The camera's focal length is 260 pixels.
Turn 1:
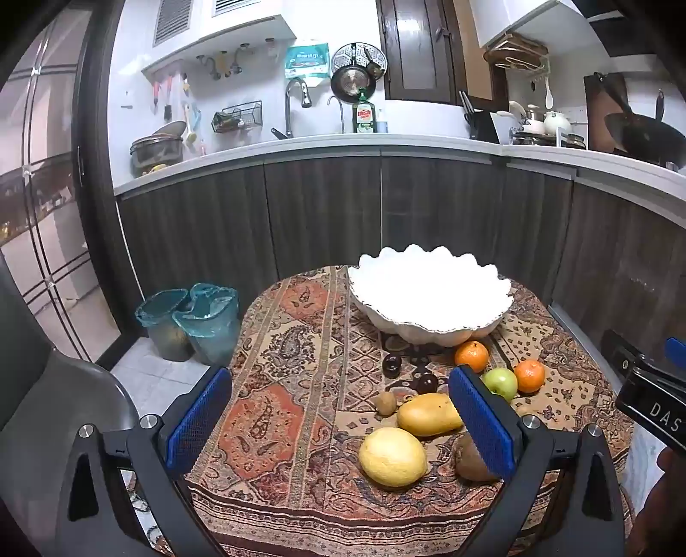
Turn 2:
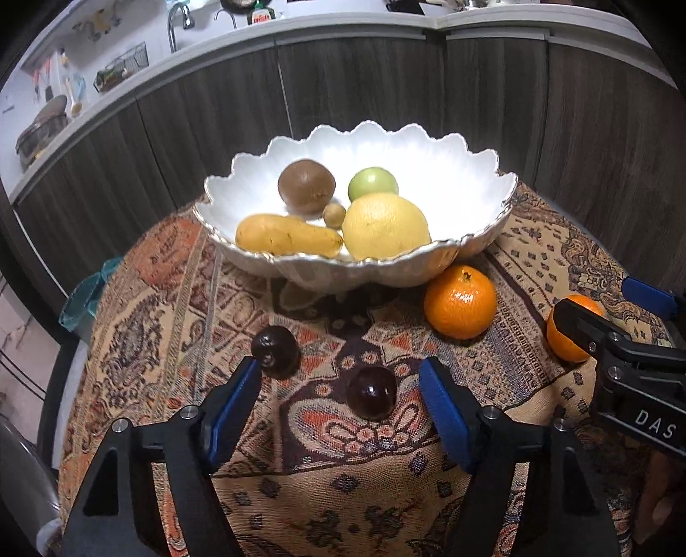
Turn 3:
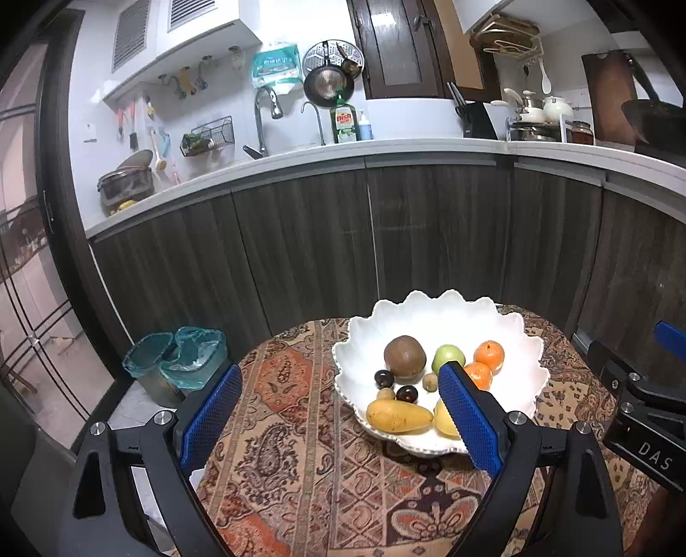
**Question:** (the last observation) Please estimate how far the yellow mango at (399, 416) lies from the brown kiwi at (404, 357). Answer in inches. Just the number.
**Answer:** 3.7

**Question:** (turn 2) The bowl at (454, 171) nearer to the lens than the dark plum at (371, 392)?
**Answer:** no

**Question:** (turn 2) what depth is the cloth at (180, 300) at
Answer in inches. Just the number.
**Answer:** 8.0

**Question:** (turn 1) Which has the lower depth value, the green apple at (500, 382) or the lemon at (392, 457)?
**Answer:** lemon

